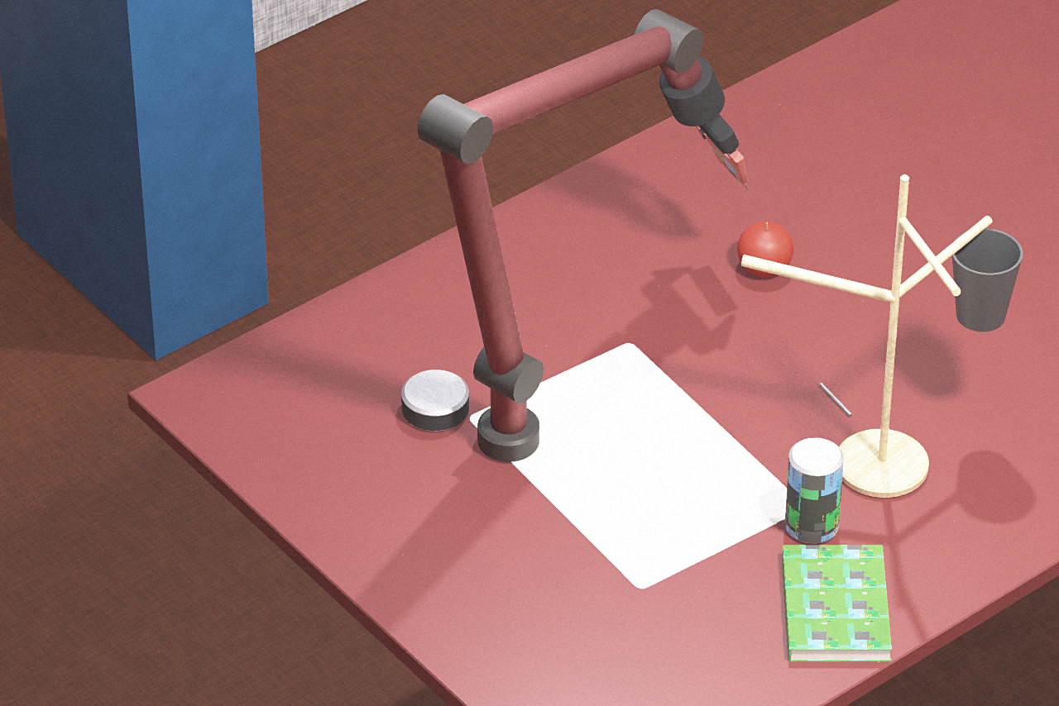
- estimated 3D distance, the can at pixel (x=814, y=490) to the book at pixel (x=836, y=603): 0.14 m
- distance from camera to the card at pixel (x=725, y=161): 5.27 m
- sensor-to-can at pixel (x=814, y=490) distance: 4.93 m
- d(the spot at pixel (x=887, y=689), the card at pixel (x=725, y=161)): 1.02 m
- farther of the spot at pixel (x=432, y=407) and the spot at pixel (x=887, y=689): the spot at pixel (x=887, y=689)
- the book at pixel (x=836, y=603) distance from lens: 4.89 m
